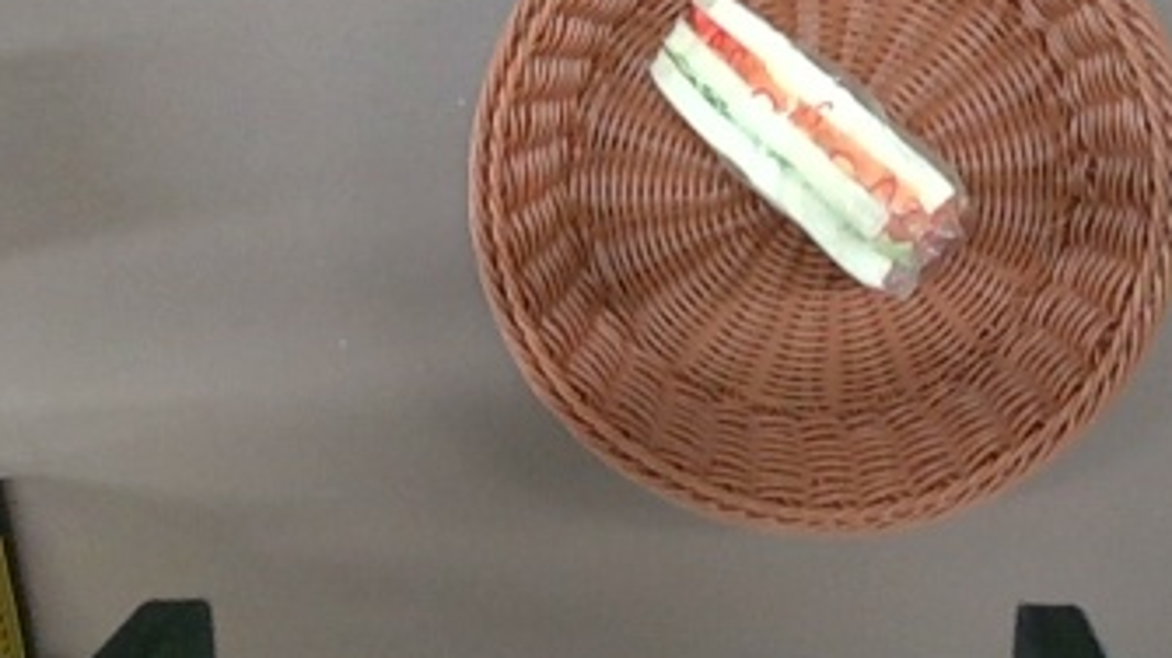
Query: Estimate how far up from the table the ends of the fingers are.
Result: 44.8cm
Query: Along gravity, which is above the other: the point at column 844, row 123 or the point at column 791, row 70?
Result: the point at column 844, row 123
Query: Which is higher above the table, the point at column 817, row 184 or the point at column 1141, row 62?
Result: the point at column 817, row 184
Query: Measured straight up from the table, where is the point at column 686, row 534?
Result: 0.0cm
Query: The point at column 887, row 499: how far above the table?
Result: 5.1cm
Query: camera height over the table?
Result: 60.0cm
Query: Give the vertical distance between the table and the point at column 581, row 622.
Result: 0.0cm
